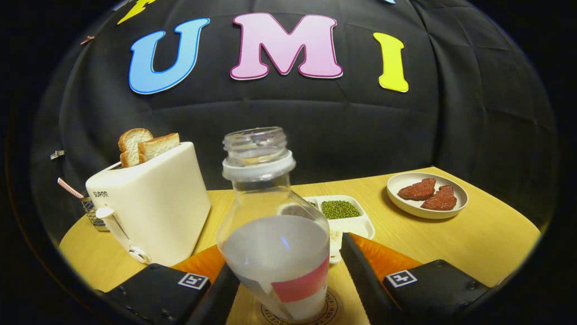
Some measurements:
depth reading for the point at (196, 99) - 45.6 centimeters
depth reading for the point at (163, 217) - 17.8 centimeters
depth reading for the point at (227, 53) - 42.9 centimeters
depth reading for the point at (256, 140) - 8.3 centimeters
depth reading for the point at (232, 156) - 8.4 centimeters
